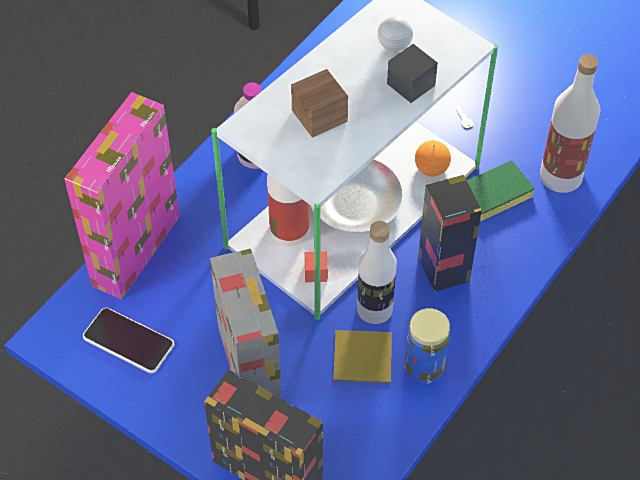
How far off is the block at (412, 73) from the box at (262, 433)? 0.59 m
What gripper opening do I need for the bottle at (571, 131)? 0.07 m
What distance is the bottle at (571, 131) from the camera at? 2.26 m
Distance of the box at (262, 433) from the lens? 1.91 m
